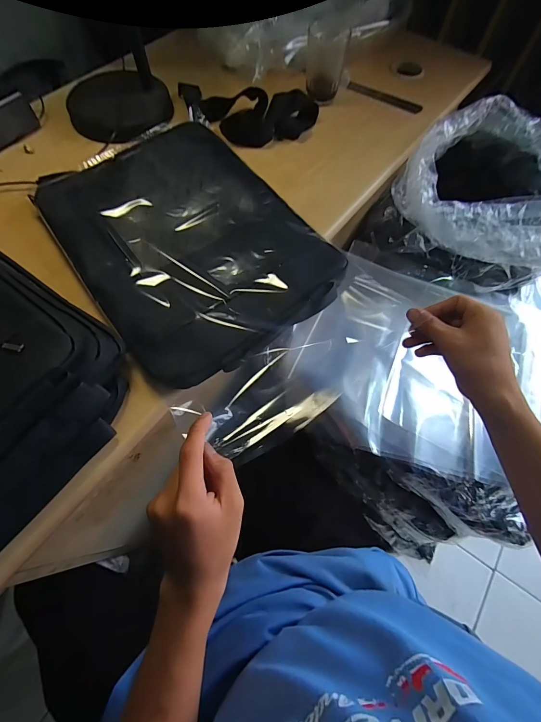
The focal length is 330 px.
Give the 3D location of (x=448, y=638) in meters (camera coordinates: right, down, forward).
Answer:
(0.139, 0.216, 0.256)

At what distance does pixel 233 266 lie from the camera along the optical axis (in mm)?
395

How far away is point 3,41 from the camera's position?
84.6 cm

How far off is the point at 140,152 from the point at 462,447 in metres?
0.635

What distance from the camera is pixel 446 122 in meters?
0.549

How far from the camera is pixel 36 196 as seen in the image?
0.441 metres

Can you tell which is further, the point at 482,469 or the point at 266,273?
the point at 482,469

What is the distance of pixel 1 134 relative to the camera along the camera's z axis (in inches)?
19.88

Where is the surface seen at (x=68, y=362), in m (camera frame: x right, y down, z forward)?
(-0.173, 0.001, 0.281)

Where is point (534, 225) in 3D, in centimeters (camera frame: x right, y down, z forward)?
(40.3, -20.7, 50.0)

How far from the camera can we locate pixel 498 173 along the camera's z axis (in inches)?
27.34

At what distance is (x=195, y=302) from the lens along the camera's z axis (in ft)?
1.204

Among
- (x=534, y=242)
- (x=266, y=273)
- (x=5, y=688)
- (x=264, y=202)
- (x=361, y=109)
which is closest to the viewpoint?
(x=266, y=273)

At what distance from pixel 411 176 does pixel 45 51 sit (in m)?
1.110

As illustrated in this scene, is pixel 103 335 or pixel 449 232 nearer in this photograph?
pixel 103 335

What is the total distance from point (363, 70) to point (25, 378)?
0.827m

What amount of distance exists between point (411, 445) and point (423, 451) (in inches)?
0.72

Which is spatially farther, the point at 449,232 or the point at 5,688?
the point at 5,688

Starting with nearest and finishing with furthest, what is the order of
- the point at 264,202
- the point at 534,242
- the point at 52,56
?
the point at 264,202
the point at 534,242
the point at 52,56

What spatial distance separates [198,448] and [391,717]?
0.201 metres

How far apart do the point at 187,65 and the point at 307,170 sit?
38.6cm

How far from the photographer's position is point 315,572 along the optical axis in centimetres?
39.2

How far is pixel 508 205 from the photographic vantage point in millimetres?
499
